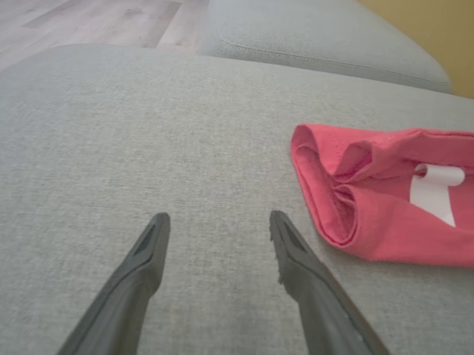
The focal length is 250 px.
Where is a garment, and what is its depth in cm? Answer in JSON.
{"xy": [355, 164], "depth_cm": 15.2}
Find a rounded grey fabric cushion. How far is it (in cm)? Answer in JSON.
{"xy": [108, 135], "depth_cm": 18.8}
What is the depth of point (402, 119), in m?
0.246
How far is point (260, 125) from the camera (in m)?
0.211
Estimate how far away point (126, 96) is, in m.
0.228
